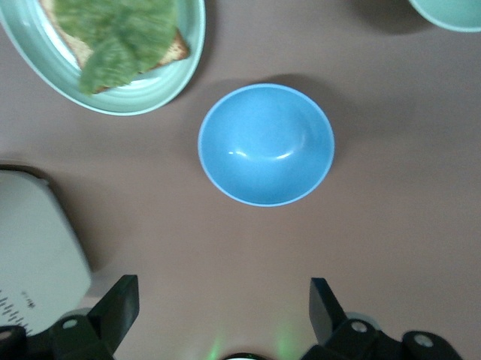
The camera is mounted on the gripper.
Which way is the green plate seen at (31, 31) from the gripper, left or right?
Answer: Left, no doubt.
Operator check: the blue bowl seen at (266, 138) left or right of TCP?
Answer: Right, judging by the image.
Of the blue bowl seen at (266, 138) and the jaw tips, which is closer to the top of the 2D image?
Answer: The blue bowl seen at (266, 138) is closer to the top edge than the jaw tips.
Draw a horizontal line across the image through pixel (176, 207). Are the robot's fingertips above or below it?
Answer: In the image, the robot's fingertips are below pixel (176, 207).
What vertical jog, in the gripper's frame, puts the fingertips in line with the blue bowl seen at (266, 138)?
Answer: Should be 0.098 m up.
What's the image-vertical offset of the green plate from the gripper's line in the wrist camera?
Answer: Move 0.203 m up.
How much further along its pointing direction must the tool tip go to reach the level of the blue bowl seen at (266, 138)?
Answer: Still 0.171 m.
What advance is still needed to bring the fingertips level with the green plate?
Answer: Still 0.144 m.
